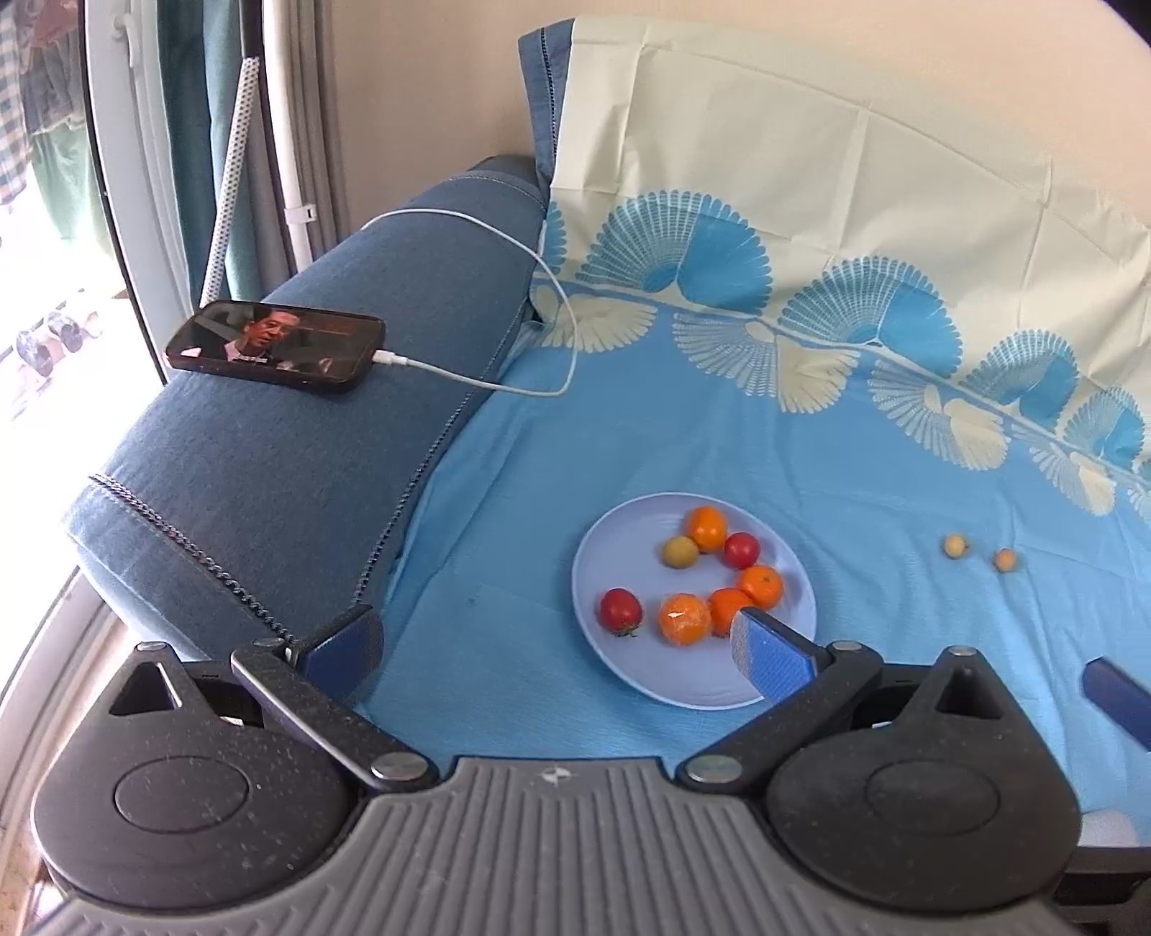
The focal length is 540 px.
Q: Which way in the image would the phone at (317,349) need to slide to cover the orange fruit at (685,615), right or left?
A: right
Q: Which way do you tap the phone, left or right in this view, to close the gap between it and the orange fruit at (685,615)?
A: right
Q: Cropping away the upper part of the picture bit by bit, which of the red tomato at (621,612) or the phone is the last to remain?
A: the red tomato
